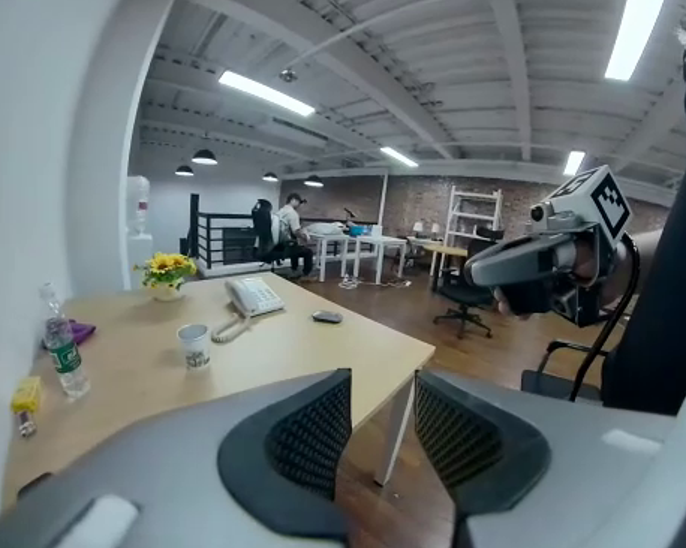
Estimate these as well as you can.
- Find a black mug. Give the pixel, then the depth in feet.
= No black mug visible.
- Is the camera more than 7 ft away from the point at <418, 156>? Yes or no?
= Yes.
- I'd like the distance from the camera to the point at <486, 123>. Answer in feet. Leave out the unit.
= 8.8
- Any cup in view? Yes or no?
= Yes.
